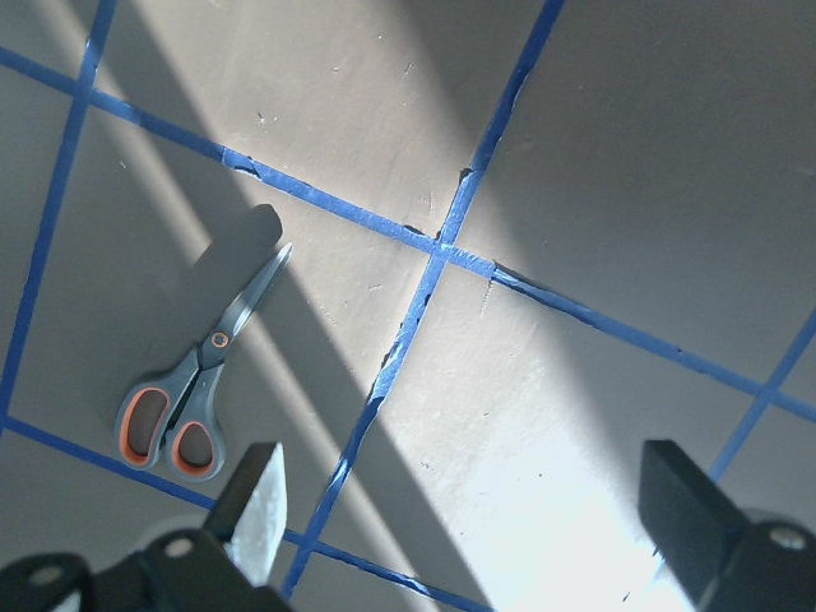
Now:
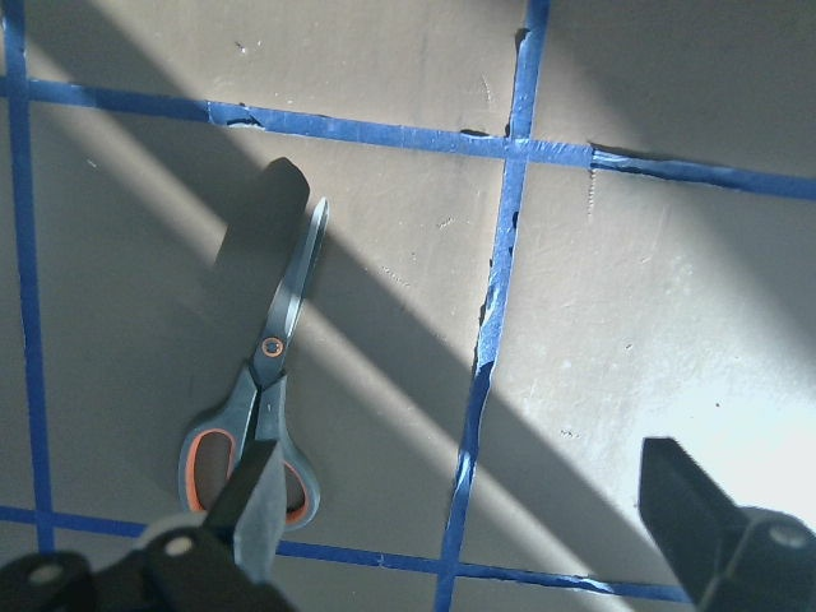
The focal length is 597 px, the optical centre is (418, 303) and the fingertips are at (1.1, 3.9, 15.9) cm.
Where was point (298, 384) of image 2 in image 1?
[231, 372]
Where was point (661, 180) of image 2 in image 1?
[538, 303]
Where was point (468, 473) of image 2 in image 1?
[343, 475]
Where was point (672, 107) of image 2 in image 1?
[559, 255]
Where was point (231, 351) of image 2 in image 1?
[187, 333]
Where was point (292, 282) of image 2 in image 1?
[249, 296]
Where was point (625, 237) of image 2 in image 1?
[502, 335]
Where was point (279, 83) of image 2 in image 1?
[282, 151]
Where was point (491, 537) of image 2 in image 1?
[347, 528]
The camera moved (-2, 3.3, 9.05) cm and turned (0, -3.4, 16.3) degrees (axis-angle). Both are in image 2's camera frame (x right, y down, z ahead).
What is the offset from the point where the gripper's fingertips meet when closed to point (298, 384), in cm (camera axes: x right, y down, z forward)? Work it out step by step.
Same point in image 1: (231, 372)
Lens distortion: small
Without the rotation = (231, 372) rotated by (0, 3.4, -16.3) degrees = (295, 415)
Disparity in y = 415 - 384 = 31 px
Pixels from centre = 415 - 303 = 112 px
Depth = (focal length * move down - pixels from centre * move ahead) / disparity = (597 * 3.3 - 112 * 9.05) / 31 = (1970.1 - 1013.6) / 31 = 956.5 / 31 = 30.9 cm
Right of the camera = (x - centre x) * depth / focal length = (298 - 418) * 30.9 / 597 = -6.2 cm
Down from the camera = (y - centre y) * depth / focal length = (384 - 303) * 30.9 / 597 = 4.2 cm
From the fingertips = (right, down, depth) - fingertips = (-6.2, 4.2, 30.9) - (1.1, 3.9, 15.9) = (-7.3, 0.3, 15.0) cm
Between the fingers? no
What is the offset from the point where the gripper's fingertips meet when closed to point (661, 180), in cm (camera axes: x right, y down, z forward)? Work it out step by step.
Same point in image 1: (538, 303)
Lens distortion: small
Without the rotation = (538, 303) rotated by (0, 3.4, -16.3) degrees = (570, 264)
Disparity in x = 570 - 661 = -91 px
Pixels from centre = 570 - 418 = 152 px
Depth = (focal length * move right - pixels from centre * move ahead) / disparity = (597 * (-2) - 152 * 9.05) / (-91) = (-1194 - 1375.6) / (-91) = -2569.6 / (-91) = 28.2 cm
Right of the camera = (x - centre x) * depth / focal length = (661 - 418) * 28.2 / 597 = 11.5 cm
Down from the camera = (y - centre y) * depth / focal length = (180 - 303) * 28.2 / 597 = -5.8 cm
From the fingertips = (right, down, depth) - fingertips = (11.5, -5.8, 28.2) - (1.1, 3.9, 15.9) = (10.4, -9.7, 12.3) cm
Between the fingers? no
